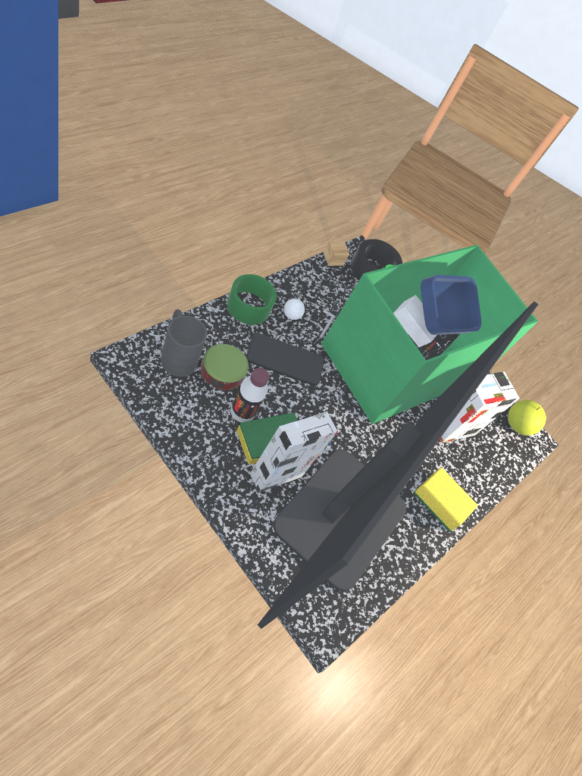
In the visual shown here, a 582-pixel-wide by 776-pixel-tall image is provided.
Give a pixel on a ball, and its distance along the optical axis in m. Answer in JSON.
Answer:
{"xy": [294, 309], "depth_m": 1.251}

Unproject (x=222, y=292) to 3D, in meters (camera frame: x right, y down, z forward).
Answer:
(-0.257, -0.359, 2.316)

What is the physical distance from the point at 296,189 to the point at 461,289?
170.4 centimetres

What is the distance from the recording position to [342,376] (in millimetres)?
1245

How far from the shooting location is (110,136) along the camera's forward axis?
2568 millimetres

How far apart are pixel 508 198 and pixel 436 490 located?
1672mm

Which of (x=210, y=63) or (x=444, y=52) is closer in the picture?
(x=210, y=63)

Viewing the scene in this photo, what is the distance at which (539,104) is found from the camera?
7.007 ft

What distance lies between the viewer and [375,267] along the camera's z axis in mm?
1374

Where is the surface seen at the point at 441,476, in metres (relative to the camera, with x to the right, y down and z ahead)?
(0.278, 0.163, 1.144)

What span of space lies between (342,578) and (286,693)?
825 mm

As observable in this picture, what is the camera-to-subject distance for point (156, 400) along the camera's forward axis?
3.577 ft

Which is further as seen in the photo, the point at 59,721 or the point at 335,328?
the point at 59,721

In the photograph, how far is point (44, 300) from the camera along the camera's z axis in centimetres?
206.1

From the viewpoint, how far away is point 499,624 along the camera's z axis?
1.955 m

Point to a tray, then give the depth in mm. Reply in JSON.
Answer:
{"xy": [450, 305], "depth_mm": 1198}

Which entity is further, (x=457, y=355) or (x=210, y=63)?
(x=210, y=63)

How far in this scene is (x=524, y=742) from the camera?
5.861 feet

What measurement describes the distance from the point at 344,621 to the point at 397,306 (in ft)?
2.110
